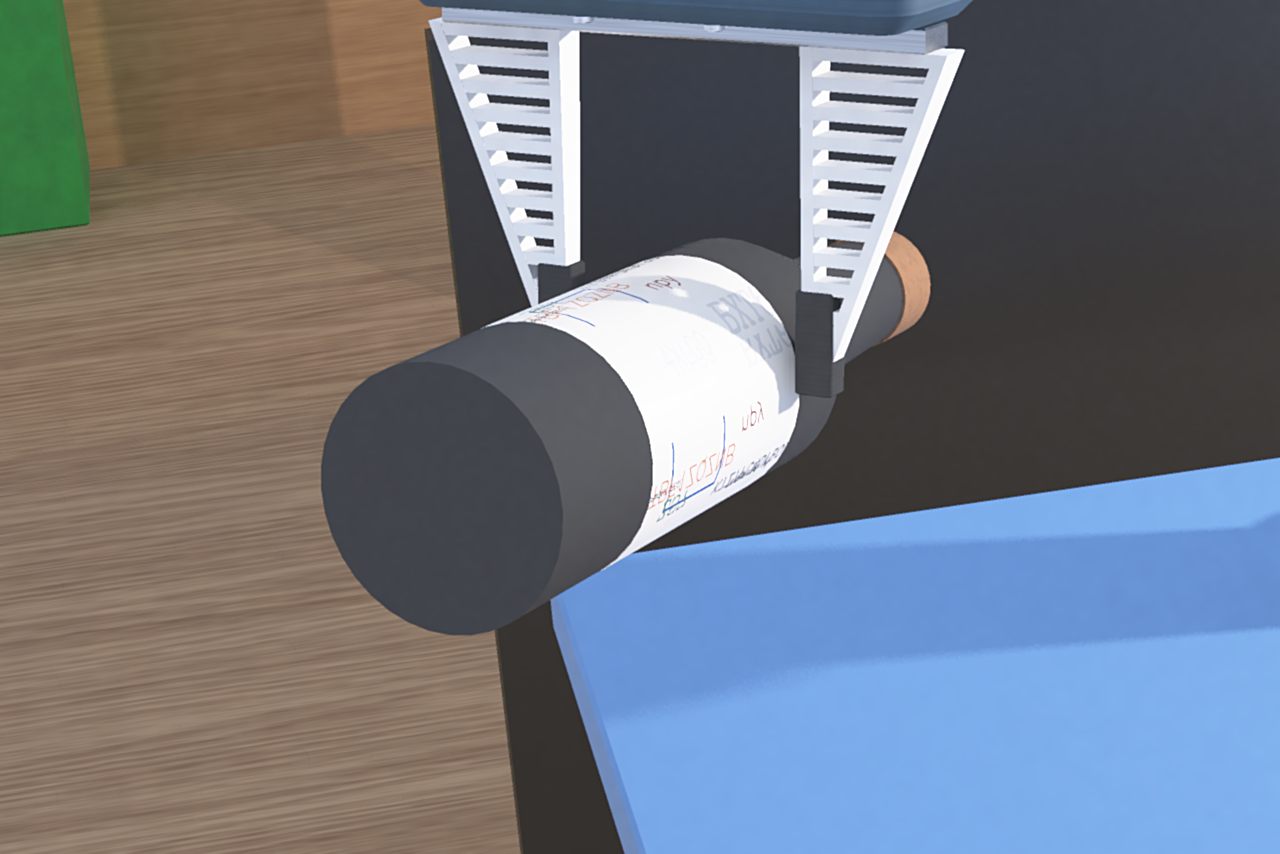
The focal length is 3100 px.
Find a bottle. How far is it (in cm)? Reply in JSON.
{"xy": [582, 428], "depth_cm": 65.3}
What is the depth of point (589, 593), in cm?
121.5
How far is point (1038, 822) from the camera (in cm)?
102.5
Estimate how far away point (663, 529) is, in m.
0.701
